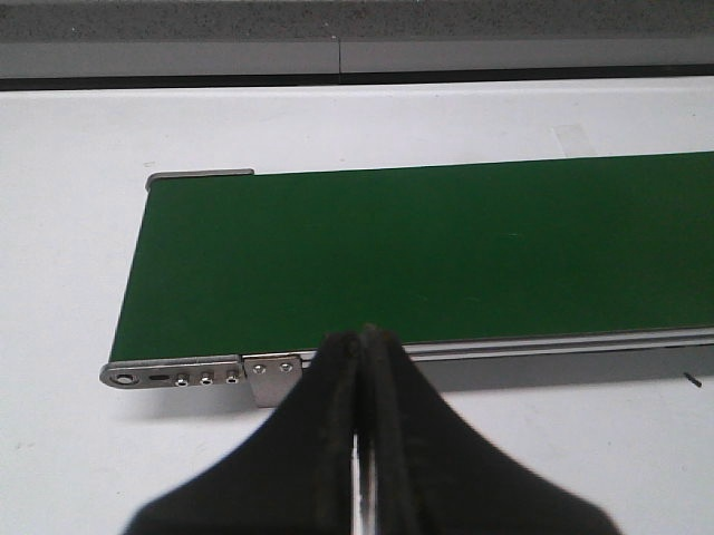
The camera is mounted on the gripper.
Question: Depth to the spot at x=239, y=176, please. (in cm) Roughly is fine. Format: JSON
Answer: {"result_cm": 41}

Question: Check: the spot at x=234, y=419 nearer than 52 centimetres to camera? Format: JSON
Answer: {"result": true}

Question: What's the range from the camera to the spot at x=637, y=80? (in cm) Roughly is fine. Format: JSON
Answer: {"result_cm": 60}

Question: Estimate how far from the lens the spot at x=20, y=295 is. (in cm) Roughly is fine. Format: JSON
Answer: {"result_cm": 42}

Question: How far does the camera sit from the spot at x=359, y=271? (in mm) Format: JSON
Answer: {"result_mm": 356}

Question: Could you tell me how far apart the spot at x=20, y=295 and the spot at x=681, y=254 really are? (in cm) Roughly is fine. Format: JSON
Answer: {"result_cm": 48}

